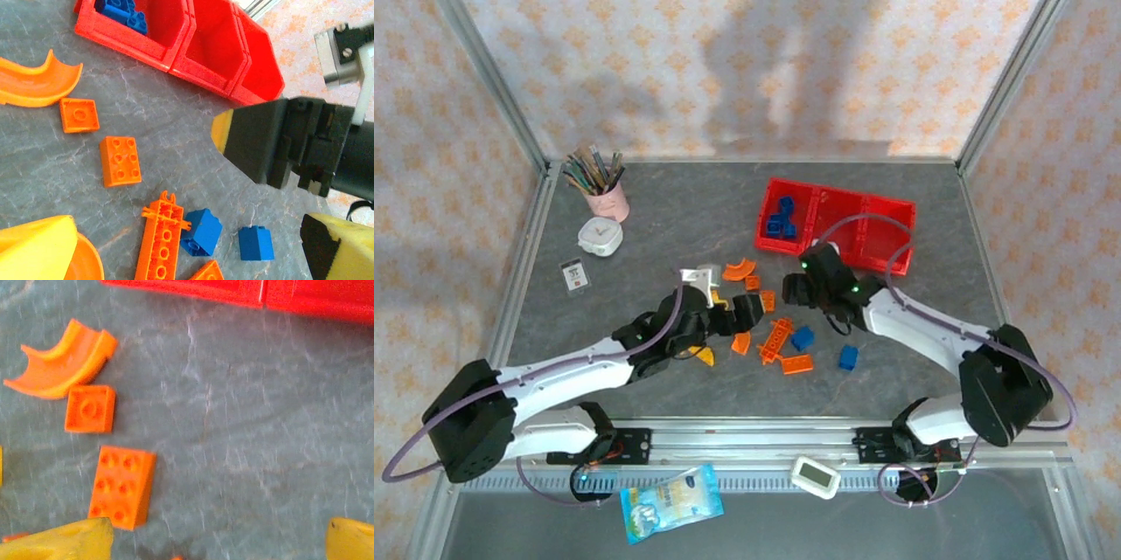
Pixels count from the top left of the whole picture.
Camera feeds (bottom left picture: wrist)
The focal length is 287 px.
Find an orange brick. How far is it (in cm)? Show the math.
Location: (122, 486)
Edges: (116, 527), (128, 449)
Apparent size = sqrt((128 - 116)^2 + (527 - 449)^2) = 79 px
True size ≈ 4.8 cm
Distance from the camera = focal length * true size / apparent size = 287 * 4.8 / 79 = 17.4 cm
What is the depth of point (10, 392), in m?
0.23
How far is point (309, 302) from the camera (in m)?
0.16
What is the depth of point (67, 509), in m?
0.20
